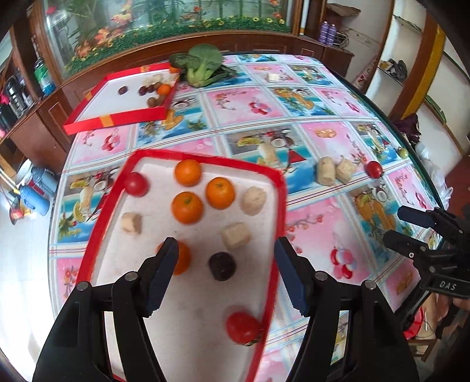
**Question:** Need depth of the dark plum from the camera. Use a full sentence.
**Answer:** Looking through the camera, the dark plum is about 15.9 centimeters away.

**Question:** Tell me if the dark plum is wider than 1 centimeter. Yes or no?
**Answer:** Yes.

